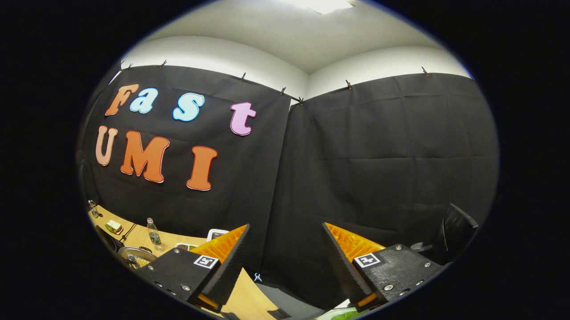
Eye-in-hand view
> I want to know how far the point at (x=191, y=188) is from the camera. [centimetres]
68.2 centimetres
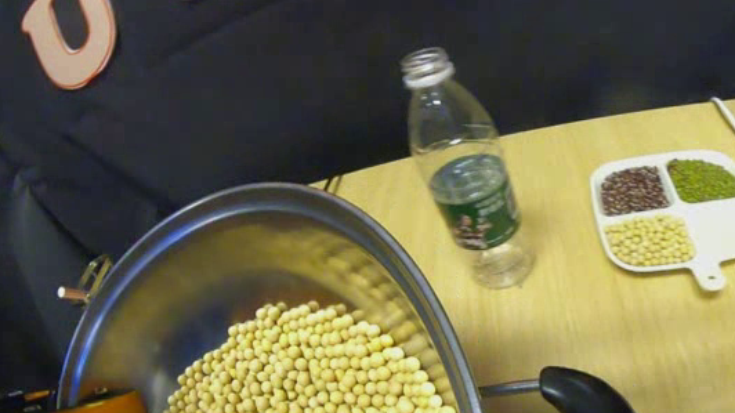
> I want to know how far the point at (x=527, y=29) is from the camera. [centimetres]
48.0 centimetres
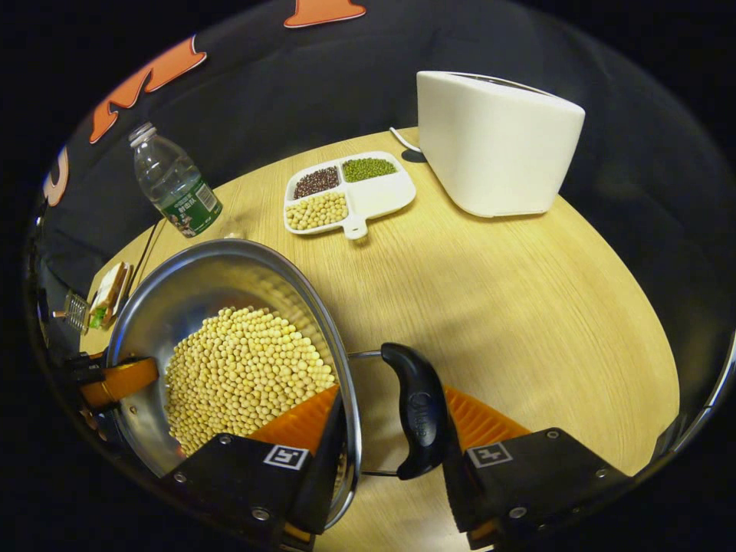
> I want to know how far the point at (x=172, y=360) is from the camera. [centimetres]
18.3 centimetres
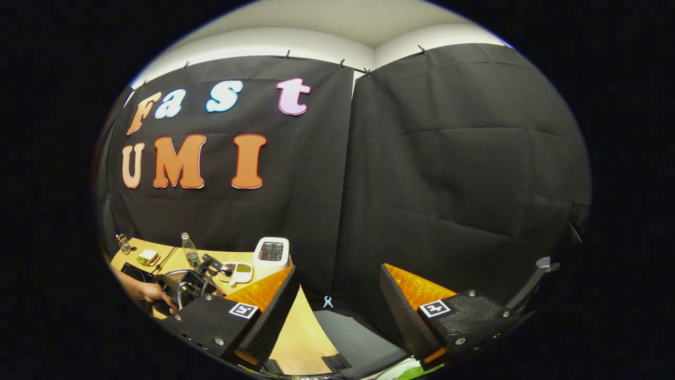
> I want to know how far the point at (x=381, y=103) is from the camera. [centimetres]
67.4 centimetres
